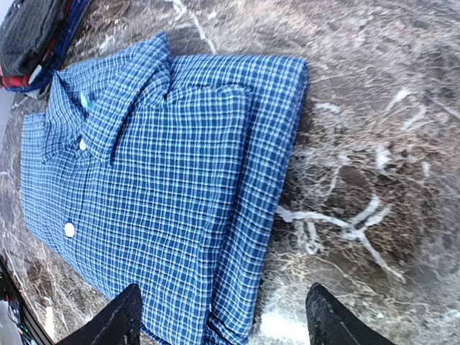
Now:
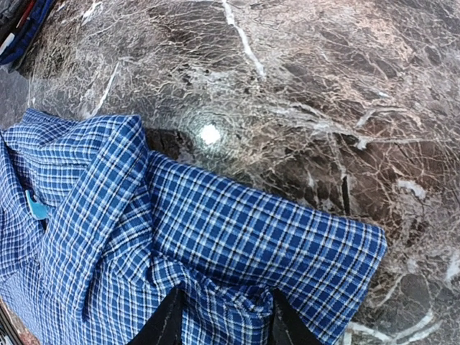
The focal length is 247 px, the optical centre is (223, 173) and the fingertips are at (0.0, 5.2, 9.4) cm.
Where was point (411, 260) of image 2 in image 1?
[342, 155]
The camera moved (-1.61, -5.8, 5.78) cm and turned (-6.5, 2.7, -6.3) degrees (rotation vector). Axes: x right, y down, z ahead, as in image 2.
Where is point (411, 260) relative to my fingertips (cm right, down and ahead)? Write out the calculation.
Match in image 1: (342, 155)
Lens distortion: too large to triangulate
Depth ≈ 8.3 cm
Right of the camera ≈ 8.4 cm
Down from the camera ≈ 3.9 cm
Offset = (right, down, depth) - fingertips = (8.4, 3.9, 8.3) - (0.0, 5.2, 9.4) = (8.4, -1.3, -1.1) cm
Would closing now pinch that exact spot? no
